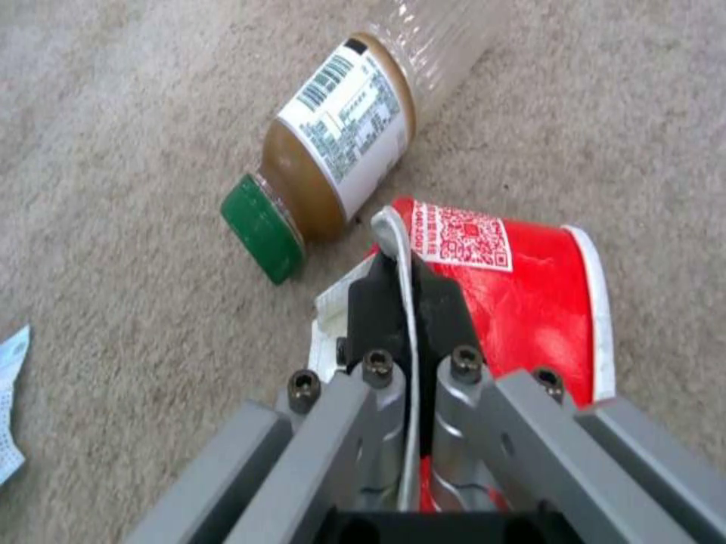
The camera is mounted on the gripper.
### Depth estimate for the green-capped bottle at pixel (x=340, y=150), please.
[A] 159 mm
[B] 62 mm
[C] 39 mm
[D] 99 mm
[A]

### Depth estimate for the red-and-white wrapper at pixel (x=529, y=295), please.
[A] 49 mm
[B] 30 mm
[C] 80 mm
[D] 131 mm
[D]

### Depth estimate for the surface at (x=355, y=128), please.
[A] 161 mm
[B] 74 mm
[A]

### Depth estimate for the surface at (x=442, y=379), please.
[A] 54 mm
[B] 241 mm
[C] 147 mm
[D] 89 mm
[D]

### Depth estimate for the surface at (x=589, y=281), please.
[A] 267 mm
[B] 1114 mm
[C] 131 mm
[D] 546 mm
[C]

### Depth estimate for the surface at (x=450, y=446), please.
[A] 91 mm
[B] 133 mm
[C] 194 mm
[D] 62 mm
[A]

